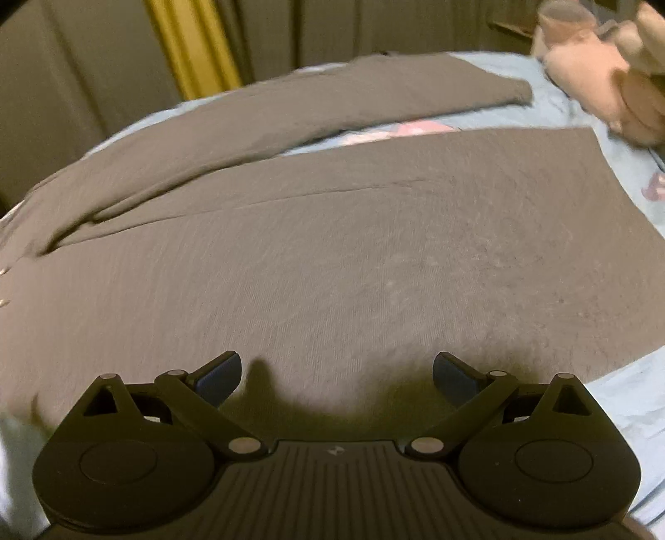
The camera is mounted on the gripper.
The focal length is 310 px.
1. Compute the depth of the point at (497, 443) in camera coordinates. Roughly is fine.
around 2 in
2. If I drew a straight line from the point at (171, 334) to the point at (323, 100), how long would it be? Roughly is fine.
around 13 in
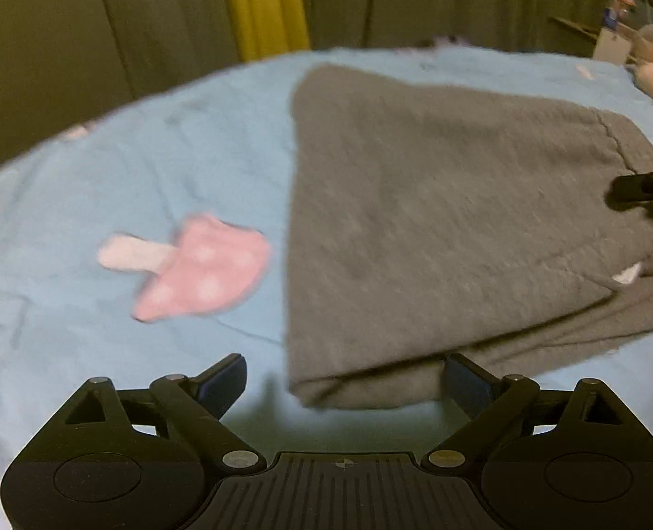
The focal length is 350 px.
3. Compute the depth of the point at (60, 311) in camera coordinates. Roughly is fine.
around 10 in
4. If I drew a straight line from the point at (133, 43) to the point at (291, 422), how long would it be? Roughly is fine.
around 50 in
